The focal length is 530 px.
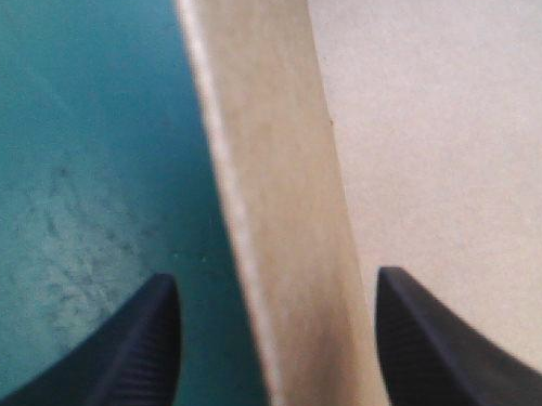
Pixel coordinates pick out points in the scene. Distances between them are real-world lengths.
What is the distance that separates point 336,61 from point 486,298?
0.094 meters

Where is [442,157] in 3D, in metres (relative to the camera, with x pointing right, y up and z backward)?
(0.056, 0.015, -0.174)

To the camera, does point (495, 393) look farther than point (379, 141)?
No

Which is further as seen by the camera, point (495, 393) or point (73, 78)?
point (73, 78)

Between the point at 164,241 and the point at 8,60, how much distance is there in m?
0.079

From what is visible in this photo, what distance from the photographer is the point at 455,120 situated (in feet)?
0.562

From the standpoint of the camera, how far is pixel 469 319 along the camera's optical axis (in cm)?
18.5

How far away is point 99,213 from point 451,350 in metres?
0.135

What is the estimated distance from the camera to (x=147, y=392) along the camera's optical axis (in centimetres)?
9.6

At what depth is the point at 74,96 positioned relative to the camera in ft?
0.581

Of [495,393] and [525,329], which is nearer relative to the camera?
[495,393]

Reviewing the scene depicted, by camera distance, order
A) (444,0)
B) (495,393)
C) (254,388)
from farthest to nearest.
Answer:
1. (254,388)
2. (444,0)
3. (495,393)

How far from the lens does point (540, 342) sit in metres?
0.186

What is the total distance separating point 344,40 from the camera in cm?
16.8

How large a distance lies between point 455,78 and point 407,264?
63 mm

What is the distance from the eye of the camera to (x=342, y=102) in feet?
0.563

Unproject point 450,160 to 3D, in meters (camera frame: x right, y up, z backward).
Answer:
(0.058, 0.014, -0.174)

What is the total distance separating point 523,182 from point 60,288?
0.161 meters

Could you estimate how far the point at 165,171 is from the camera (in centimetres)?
18.1

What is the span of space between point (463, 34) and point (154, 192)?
0.113 m

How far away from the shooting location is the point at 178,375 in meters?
0.117

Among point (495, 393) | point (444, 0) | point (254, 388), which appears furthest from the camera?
point (254, 388)

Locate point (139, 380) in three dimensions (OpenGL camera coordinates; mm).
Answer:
(-22, -29, -90)
